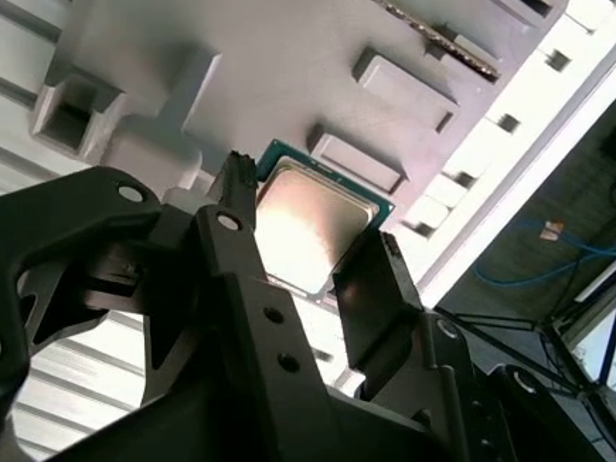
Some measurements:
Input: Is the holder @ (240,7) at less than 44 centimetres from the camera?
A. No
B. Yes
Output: B
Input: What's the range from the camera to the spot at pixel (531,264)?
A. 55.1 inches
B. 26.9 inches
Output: A
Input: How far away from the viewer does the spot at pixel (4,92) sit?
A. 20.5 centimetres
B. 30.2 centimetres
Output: B
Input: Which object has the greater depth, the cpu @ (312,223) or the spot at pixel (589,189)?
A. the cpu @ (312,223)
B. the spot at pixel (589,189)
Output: B
